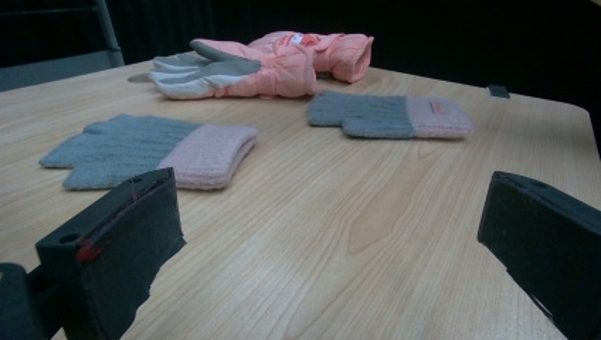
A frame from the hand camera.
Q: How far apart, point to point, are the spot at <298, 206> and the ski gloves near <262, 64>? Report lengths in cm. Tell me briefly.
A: Straight line: 22.9 centimetres.
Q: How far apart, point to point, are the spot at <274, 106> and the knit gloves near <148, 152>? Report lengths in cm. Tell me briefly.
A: Straight line: 15.2 centimetres.
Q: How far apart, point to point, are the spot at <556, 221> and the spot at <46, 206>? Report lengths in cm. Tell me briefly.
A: Straight line: 25.9 centimetres.
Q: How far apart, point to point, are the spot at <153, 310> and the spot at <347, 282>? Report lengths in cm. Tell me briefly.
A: Straight line: 9.2 centimetres.
